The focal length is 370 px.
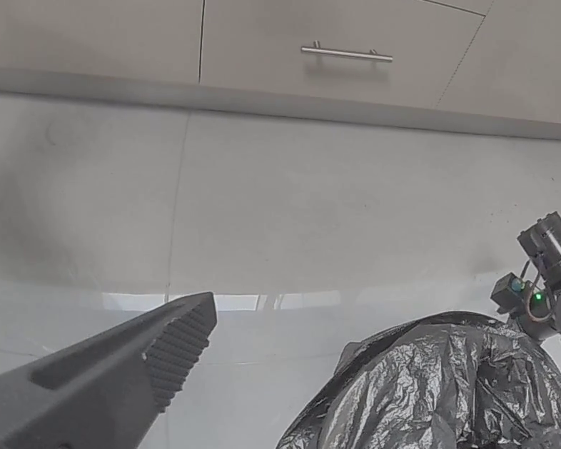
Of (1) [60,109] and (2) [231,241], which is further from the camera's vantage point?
(1) [60,109]

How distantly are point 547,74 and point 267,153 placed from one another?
23.96 inches

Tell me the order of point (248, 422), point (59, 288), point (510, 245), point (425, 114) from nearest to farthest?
point (248, 422) < point (59, 288) < point (510, 245) < point (425, 114)

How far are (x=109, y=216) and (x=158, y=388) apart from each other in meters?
0.554

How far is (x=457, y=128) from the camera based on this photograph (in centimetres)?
80.5

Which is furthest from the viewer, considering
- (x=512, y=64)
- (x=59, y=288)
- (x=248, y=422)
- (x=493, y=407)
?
(x=512, y=64)

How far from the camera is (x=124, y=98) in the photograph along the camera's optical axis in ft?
2.288

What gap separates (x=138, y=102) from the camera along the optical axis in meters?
0.710

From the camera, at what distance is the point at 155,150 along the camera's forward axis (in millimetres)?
662

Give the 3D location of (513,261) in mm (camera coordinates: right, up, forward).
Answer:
(437, -93, 634)

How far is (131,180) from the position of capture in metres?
0.624

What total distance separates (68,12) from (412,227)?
0.666 metres

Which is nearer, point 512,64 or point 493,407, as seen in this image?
point 493,407

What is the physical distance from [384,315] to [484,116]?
1.791 feet

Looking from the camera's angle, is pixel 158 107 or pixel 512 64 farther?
pixel 158 107

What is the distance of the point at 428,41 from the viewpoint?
1.743ft

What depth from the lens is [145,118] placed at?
694 millimetres

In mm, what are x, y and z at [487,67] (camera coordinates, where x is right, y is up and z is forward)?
(386, 285, 577)

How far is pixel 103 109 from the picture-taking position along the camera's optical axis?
68.9 cm

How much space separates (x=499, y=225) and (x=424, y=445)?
1.919 feet

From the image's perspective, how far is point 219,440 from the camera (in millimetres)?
452

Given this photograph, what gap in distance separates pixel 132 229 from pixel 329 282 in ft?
1.012

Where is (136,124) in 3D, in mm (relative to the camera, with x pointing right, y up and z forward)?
(-277, 175, 685)
